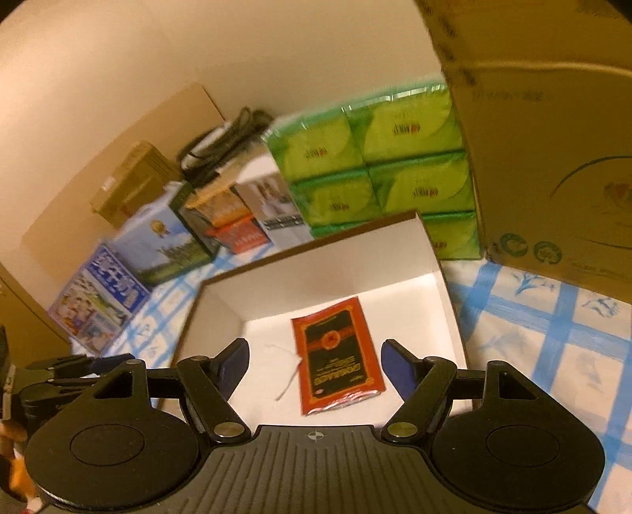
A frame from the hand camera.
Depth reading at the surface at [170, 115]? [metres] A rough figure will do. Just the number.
1.33
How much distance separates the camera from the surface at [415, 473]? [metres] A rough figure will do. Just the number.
0.04
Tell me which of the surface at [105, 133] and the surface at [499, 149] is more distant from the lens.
surface at [105, 133]
